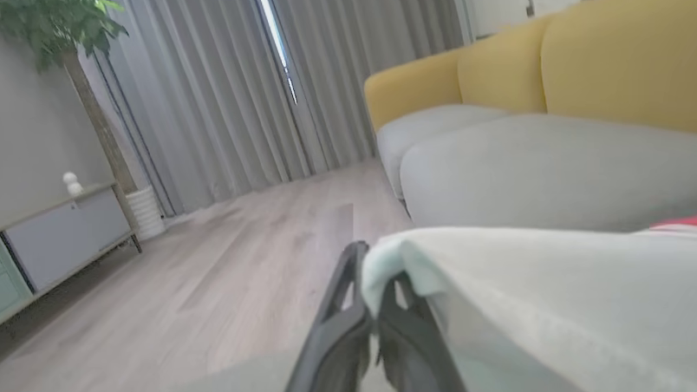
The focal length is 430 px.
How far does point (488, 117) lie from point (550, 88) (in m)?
0.247

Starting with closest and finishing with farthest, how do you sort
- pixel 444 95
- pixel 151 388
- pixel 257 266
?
pixel 151 388, pixel 257 266, pixel 444 95

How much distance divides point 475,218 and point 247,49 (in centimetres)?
321.0

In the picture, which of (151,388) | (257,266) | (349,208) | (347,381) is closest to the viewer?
(347,381)

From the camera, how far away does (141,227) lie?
9.861 ft

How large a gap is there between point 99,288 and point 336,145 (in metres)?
2.073

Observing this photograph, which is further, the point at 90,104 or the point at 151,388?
the point at 90,104

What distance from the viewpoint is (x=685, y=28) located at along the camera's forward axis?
2.698ft

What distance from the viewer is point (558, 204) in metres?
0.641

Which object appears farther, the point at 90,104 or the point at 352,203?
the point at 90,104

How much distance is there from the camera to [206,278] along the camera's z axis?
1915 millimetres

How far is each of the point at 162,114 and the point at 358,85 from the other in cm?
164.2

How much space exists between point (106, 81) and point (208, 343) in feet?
10.026

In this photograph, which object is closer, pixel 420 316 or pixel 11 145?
pixel 420 316

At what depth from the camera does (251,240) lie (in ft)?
7.504

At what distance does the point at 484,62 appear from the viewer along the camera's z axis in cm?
211.6

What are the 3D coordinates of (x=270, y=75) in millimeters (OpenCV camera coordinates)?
(-629, -985, 3553)

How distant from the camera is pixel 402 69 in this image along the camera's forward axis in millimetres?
2743

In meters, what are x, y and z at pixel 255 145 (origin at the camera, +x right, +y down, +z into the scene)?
(-0.788, -0.429, 3.679)

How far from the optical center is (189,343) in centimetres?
134.8

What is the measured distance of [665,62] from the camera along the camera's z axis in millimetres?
900

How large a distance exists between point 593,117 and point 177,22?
3252 millimetres

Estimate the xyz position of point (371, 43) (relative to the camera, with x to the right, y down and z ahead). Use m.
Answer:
(0.188, -1.228, 3.485)
